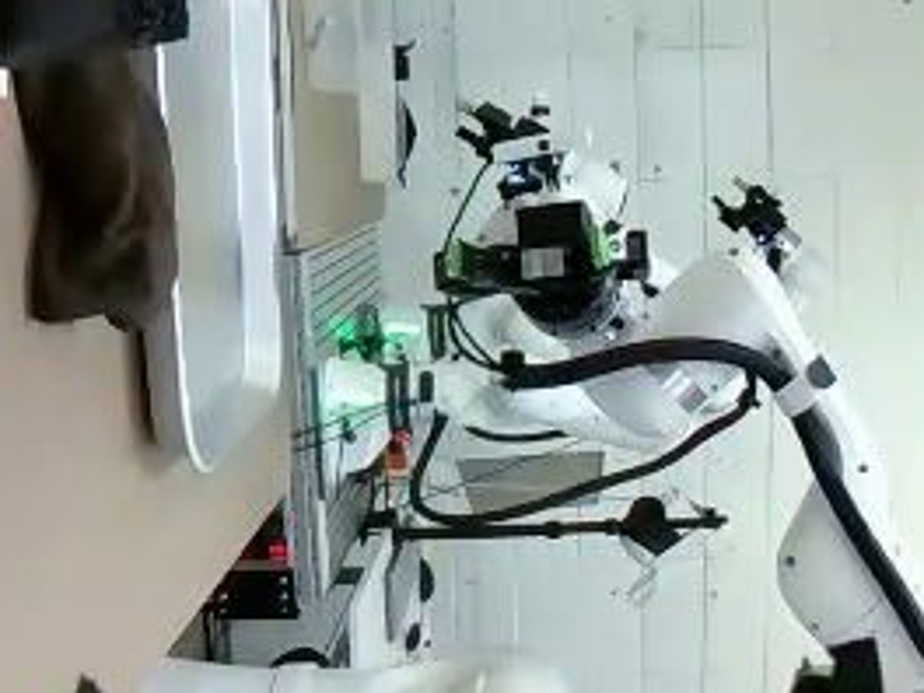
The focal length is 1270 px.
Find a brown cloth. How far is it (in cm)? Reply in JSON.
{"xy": [99, 260], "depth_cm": 59.4}
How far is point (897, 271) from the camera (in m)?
3.60
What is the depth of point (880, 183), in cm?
358.9
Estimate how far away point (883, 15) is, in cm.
353.4
